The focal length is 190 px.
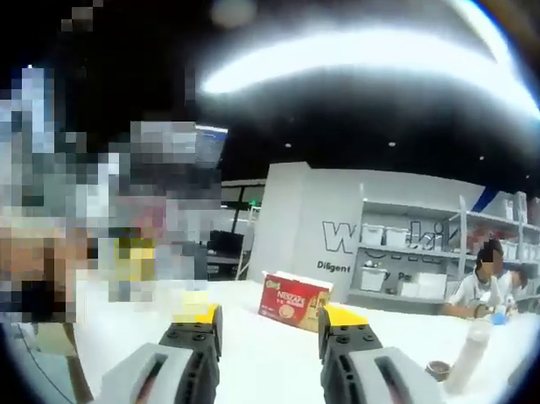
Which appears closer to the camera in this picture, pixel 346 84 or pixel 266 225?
pixel 346 84

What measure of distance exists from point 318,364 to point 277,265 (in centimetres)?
255.4

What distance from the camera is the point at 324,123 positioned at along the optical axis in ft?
7.507

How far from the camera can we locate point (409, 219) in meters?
2.233

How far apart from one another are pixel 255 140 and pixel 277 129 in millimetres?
480

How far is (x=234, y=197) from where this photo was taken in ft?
14.985

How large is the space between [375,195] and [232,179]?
3384 millimetres

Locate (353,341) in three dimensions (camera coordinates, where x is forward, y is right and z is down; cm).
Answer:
(5.7, 3.7, 5.9)

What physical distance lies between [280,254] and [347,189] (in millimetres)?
1538

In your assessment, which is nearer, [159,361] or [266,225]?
[159,361]

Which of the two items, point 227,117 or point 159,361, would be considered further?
point 227,117

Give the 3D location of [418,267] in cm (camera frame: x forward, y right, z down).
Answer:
(194.5, 219.6, 88.6)

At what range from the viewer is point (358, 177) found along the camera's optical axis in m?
2.879

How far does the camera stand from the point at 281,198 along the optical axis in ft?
10.296

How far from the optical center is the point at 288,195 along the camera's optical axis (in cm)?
310.5

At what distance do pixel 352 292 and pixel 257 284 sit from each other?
4.303 ft

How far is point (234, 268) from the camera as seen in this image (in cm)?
285.0

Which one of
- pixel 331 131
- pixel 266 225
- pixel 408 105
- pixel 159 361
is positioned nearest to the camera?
pixel 159 361

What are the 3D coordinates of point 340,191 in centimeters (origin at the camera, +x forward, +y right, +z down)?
(294.5, 118.0, -19.9)

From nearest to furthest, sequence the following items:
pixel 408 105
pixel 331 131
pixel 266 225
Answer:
pixel 408 105, pixel 331 131, pixel 266 225

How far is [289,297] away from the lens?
59.0 cm

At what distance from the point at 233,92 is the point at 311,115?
103.6 centimetres

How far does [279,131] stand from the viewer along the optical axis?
2.656 m
